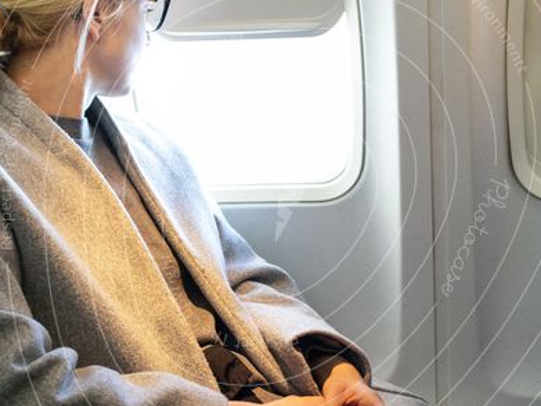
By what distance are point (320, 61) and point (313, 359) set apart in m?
0.79

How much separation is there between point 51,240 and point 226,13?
957 millimetres

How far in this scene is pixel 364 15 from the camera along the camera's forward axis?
2.20 metres

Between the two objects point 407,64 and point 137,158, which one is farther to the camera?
point 407,64

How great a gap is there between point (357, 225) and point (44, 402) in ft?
3.63

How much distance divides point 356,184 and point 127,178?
2.31 feet

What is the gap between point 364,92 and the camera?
2.24m

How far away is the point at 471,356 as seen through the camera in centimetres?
230

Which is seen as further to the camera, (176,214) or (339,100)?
(339,100)

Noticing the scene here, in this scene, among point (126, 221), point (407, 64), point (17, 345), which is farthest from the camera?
point (407, 64)

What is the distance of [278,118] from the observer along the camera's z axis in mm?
2373

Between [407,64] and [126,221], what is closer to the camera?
[126,221]

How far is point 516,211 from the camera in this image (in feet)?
7.38

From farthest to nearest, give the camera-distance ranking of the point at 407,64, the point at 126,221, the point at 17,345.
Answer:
the point at 407,64
the point at 126,221
the point at 17,345

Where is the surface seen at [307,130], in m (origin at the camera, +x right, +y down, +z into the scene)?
(0.08, -0.15, 2.36)

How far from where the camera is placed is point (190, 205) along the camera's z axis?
1840 millimetres

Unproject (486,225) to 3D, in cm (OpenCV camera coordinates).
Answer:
(45, 5, 226)

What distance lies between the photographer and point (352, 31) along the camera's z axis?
87.6 inches

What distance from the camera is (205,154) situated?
95.1 inches

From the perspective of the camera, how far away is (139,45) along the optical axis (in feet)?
5.45

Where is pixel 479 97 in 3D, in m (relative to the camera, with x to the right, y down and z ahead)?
(0.42, -0.21, 2.20)

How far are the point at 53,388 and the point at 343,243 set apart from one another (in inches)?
42.7

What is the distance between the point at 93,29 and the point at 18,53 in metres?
0.11
